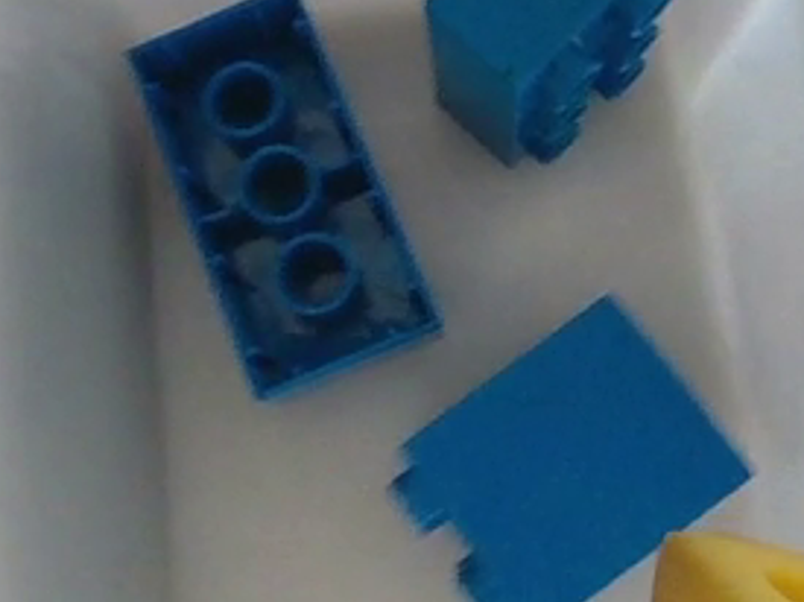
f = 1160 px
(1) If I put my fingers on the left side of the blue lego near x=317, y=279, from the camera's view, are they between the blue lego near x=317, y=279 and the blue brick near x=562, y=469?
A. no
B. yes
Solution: A
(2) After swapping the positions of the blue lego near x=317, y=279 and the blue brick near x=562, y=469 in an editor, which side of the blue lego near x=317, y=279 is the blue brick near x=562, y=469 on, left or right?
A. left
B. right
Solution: A
